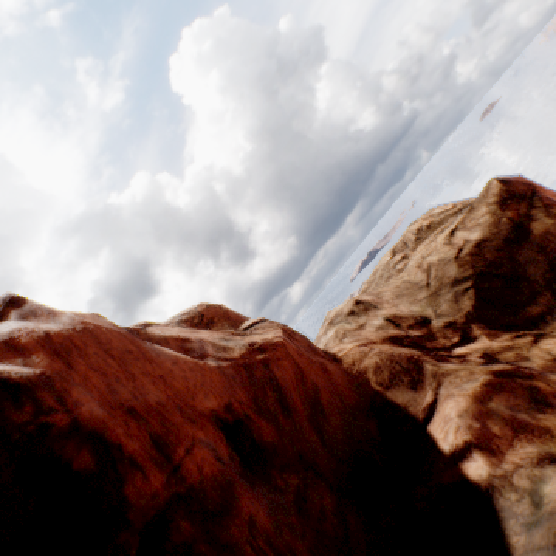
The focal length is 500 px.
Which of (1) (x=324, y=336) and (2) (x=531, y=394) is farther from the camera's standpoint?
(1) (x=324, y=336)

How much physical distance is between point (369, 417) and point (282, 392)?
1770mm

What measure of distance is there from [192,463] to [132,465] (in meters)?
0.89

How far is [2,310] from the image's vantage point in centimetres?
658

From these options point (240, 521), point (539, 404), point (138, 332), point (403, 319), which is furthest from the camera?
point (403, 319)

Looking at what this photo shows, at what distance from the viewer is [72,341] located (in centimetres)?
584

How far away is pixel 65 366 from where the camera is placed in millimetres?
5215

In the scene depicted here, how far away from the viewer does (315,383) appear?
8.44 metres

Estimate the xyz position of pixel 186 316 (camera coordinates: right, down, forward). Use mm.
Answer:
(-2401, 998, 12802)

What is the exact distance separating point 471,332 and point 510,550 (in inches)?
243

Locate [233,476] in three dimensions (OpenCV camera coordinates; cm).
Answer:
(-54, 232, 582)

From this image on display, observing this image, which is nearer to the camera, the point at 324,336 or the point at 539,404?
the point at 539,404

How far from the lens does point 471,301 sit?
11326 millimetres

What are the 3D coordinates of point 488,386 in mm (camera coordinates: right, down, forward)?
(3091, 1595, 7510)

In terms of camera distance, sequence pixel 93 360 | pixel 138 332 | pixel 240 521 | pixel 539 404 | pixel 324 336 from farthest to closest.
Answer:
pixel 324 336
pixel 138 332
pixel 539 404
pixel 93 360
pixel 240 521

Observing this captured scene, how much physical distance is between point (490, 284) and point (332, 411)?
205 inches

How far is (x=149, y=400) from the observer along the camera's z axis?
5808 millimetres

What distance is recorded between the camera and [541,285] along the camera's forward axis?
34.8ft

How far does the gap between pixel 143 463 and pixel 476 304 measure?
8601 millimetres

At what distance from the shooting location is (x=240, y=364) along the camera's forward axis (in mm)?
7969

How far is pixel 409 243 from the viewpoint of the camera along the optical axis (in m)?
17.4

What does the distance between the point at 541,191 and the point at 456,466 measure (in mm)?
8609
